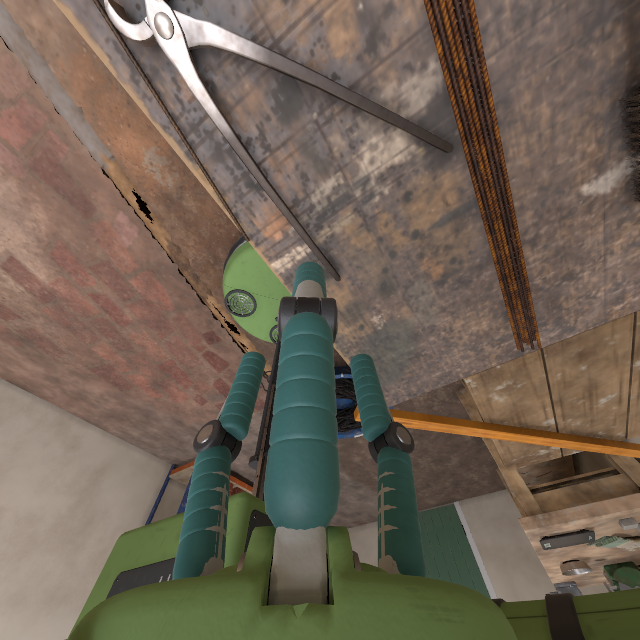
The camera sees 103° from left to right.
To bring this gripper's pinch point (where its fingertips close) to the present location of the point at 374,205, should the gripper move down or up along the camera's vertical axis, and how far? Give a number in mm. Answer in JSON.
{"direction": "up", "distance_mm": 141}

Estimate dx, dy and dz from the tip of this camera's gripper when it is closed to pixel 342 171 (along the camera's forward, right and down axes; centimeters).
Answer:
(13.0, 2.9, -16.8)

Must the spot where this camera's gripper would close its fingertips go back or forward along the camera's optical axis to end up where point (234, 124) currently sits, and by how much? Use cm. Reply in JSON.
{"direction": "forward", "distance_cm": 10.7}

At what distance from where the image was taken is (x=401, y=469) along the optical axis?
96 millimetres

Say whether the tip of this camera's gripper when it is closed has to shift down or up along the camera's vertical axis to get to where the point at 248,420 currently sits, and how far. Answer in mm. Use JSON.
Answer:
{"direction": "down", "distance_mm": 31}

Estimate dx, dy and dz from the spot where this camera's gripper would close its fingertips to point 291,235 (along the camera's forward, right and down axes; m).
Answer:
(0.165, -0.027, -0.114)

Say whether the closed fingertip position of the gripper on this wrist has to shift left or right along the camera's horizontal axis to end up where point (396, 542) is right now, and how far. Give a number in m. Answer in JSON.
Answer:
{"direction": "right", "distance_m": 0.029}

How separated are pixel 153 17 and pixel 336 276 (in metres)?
0.260

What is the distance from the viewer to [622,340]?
0.515 m

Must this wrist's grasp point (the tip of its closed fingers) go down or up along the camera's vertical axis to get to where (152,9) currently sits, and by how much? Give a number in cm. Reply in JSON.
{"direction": "up", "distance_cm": 24.5}

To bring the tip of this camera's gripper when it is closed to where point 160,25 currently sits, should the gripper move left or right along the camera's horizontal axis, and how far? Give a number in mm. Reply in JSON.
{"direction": "left", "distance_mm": 114}

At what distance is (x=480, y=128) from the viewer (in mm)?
241

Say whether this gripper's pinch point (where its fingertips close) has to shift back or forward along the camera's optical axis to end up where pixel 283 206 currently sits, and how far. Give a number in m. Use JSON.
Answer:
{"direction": "forward", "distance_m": 0.138}

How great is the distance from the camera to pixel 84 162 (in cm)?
100.0

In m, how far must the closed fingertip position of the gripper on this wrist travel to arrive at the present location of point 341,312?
0.231

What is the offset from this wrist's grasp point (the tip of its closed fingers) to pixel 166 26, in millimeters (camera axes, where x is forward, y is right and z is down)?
(59, -110, -236)

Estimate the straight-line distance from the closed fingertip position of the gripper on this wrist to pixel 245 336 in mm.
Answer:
1445

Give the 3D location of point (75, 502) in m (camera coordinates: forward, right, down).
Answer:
(1.684, -1.627, 1.214)
